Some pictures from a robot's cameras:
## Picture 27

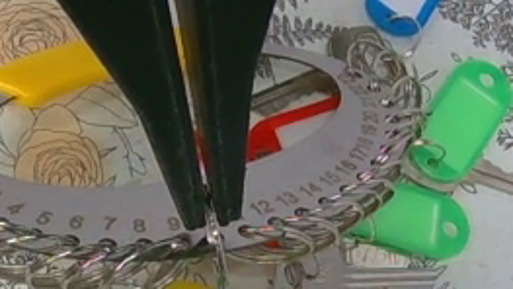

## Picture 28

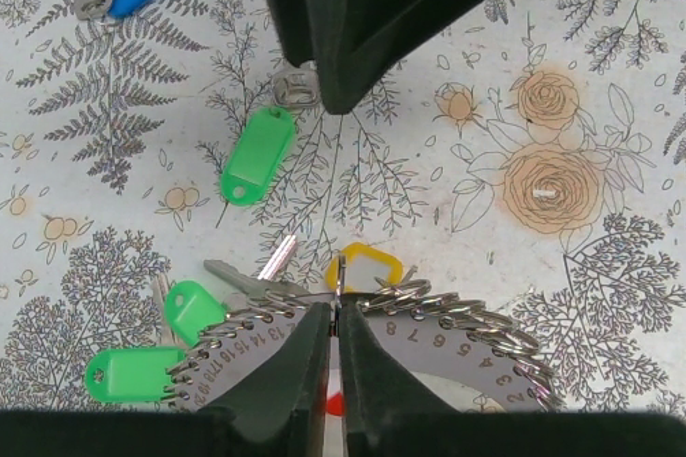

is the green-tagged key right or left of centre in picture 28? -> Left
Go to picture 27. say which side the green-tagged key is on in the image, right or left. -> Right
